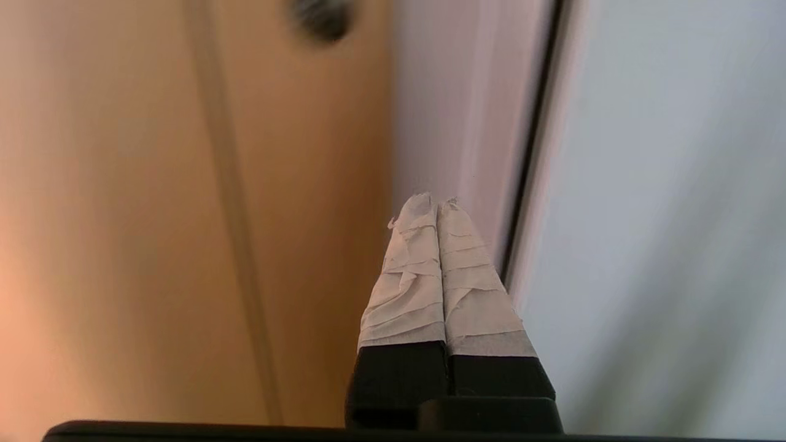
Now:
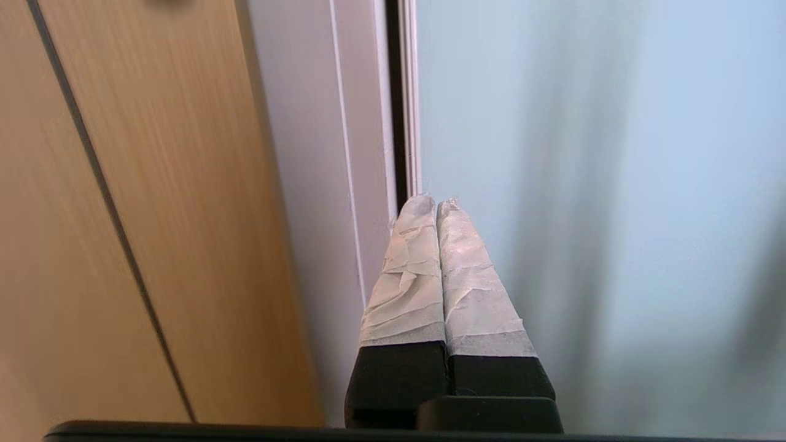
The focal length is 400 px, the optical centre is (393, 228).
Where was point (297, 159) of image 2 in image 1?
[417, 173]
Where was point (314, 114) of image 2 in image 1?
[445, 130]
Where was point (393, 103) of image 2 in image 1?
[535, 129]
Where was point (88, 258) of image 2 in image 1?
[210, 249]
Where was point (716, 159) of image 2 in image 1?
out of view
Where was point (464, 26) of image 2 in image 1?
[647, 53]
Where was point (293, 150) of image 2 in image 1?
[415, 163]
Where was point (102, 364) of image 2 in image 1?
[209, 337]
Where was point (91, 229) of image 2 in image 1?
[217, 225]
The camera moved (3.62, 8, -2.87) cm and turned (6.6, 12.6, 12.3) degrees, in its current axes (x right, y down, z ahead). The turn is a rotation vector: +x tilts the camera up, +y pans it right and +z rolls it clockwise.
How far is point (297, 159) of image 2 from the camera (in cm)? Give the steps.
Same point in image 1: (417, 173)
Lens distortion: small
Without the rotation = (417, 173) rotated by (-6.6, -12.6, -12.3) degrees = (322, 224)
Shift in y = 224 - 159 = 65 px
Pixels from centre = 224 - 228 = -4 px
Depth = (focal length * move down - pixels from centre * move ahead) / shift = (400 * 8 - (-4) * (-2.87)) / 65 = (3200 - 11.48) / 65 = 3188.52 / 65 = 49.1 cm
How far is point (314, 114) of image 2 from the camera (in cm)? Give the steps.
Same point in image 1: (445, 130)
Lens distortion: small
Without the rotation = (445, 130) rotated by (-6.6, -12.6, -12.3) degrees = (340, 178)
Shift in y = 178 - 114 = 64 px
Pixels from centre = 178 - 228 = -50 px
Depth = (focal length * move down - pixels from centre * move ahead) / shift = (400 * 8 - (-50) * (-2.87)) / 64 = (3200 - 143.5) / 64 = 3056.5 / 64 = 47.8 cm
